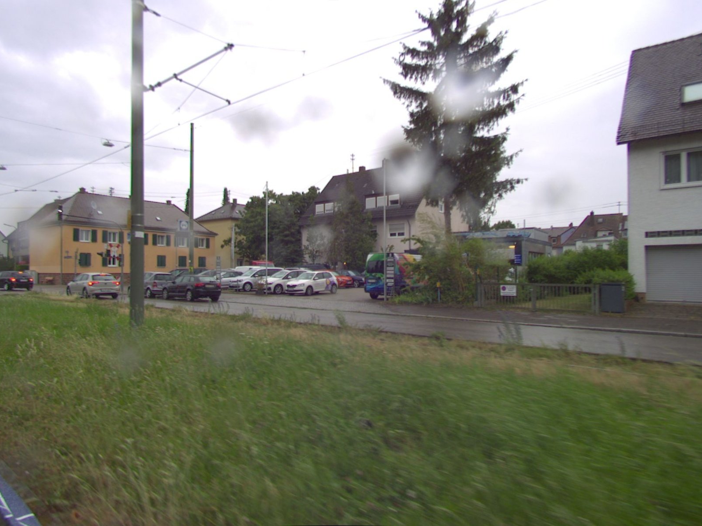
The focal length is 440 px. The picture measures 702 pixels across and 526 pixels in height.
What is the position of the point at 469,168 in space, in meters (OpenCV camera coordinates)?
(5.43, -4.21, 20.33)

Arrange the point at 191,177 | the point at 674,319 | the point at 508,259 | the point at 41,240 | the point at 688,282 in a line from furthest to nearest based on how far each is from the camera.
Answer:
1. the point at 41,240
2. the point at 191,177
3. the point at 508,259
4. the point at 688,282
5. the point at 674,319

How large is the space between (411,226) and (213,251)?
106 ft

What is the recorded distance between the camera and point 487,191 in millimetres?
20272

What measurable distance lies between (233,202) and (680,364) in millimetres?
68546

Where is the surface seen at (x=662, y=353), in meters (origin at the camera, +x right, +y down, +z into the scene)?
(11.65, 3.32, 16.81)

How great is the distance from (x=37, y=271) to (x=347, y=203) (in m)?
38.6

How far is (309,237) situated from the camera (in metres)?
47.9

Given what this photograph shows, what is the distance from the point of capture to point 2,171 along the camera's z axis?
37.2 metres

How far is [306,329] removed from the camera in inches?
413

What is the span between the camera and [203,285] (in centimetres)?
2305

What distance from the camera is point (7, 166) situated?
1467 inches

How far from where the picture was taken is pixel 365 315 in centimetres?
1613

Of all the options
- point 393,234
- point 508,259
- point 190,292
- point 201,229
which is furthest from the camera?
point 201,229

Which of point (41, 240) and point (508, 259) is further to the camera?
point (41, 240)

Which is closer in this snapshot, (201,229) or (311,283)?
(311,283)

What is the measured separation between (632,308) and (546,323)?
14.5ft

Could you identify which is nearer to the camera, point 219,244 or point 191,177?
point 191,177

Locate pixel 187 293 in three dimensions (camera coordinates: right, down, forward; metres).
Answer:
(-8.72, 1.61, 23.07)

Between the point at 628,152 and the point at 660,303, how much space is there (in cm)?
576

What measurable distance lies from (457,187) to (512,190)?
2592 millimetres

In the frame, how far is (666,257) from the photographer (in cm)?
1695

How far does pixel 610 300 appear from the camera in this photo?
15240 mm
